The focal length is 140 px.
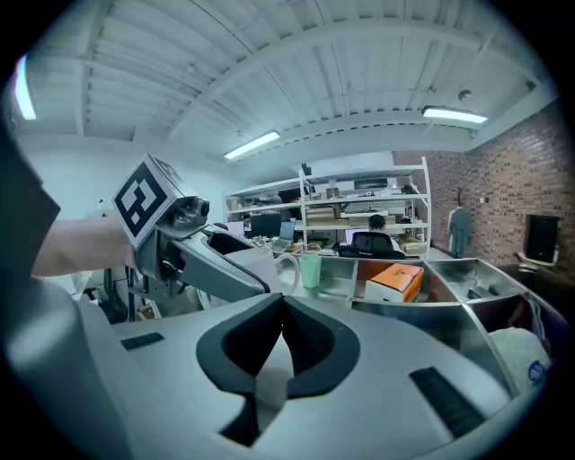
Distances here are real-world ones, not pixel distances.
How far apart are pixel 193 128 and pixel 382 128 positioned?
3419 mm

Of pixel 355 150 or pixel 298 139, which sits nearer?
pixel 355 150

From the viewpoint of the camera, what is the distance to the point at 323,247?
2.243 m

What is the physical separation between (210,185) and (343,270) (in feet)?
10.392

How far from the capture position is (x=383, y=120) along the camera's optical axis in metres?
1.547

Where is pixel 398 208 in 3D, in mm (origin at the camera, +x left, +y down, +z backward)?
(-2618, -426, -2511)

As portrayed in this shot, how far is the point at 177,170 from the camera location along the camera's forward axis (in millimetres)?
1952

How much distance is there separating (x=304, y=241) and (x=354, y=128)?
2387mm

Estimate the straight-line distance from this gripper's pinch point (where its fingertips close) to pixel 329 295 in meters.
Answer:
0.305

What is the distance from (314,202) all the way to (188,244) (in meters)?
2.080

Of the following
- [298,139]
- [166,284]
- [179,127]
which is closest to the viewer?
[166,284]

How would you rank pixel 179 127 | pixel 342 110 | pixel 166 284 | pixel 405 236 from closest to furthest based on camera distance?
1. pixel 166 284
2. pixel 179 127
3. pixel 342 110
4. pixel 405 236

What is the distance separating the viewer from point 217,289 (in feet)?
0.343

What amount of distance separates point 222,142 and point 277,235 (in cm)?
224.5

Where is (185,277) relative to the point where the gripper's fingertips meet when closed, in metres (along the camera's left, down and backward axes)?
(0.082, -0.008, 0.003)

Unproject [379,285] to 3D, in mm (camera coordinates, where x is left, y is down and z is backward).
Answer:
(-205, 122, -239)

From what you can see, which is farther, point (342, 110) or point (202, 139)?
point (202, 139)

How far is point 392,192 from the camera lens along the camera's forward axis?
64.91 inches

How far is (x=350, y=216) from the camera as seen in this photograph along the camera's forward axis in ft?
6.015

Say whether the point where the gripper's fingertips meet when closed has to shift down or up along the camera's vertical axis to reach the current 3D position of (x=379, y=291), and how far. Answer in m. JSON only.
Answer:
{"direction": "down", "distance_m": 0.083}

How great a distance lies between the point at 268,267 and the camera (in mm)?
151

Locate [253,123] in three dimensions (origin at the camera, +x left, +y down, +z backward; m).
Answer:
(0.502, -1.801, -1.977)

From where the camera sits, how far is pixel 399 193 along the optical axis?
5.270 ft

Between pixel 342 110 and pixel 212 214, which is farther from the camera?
pixel 212 214

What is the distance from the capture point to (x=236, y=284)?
10.4cm

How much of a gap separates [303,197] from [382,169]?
1283mm

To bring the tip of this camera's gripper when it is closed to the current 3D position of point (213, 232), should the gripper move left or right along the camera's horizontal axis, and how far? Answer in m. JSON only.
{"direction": "left", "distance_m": 0.090}
